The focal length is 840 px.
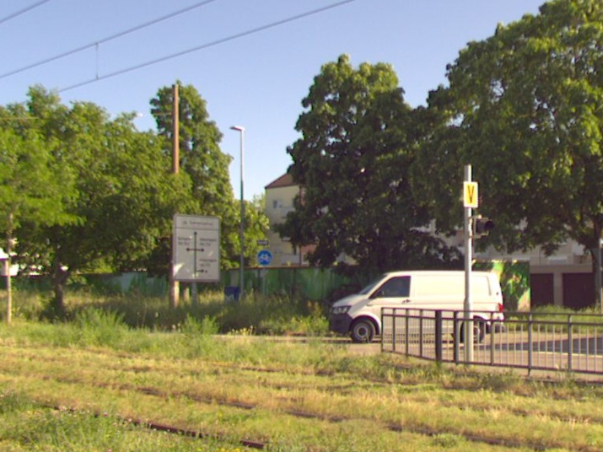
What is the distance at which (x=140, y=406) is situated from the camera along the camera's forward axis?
39.0 ft

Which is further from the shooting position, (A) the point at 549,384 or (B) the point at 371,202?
(B) the point at 371,202

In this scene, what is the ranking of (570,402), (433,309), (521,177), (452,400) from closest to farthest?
(570,402)
(452,400)
(433,309)
(521,177)

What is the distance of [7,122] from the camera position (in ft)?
131

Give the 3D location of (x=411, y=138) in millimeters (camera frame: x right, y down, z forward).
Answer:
(4439, -3411, 33576)

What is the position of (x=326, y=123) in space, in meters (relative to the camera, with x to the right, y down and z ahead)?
(1.11, -4.06, 34.54)

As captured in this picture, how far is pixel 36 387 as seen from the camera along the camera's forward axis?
588 inches

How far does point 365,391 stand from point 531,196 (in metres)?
18.8

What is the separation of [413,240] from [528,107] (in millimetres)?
8616

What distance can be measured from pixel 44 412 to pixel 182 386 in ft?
11.6

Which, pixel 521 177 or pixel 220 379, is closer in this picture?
pixel 220 379

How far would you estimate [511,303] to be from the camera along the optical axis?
73.5 ft

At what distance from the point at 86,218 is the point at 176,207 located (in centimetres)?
412

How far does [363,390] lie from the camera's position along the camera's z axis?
13348 mm

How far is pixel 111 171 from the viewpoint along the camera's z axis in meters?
41.6

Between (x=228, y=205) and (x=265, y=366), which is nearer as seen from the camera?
(x=265, y=366)

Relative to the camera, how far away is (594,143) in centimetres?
2697

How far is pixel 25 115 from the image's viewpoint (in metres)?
40.0

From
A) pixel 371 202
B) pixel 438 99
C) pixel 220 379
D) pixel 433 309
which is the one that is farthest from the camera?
pixel 438 99

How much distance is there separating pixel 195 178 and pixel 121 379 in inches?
1207

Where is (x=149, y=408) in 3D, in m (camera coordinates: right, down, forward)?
(-2.04, 2.43, 11.77)

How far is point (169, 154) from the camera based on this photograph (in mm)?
46023

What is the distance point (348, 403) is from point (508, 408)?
2268 millimetres
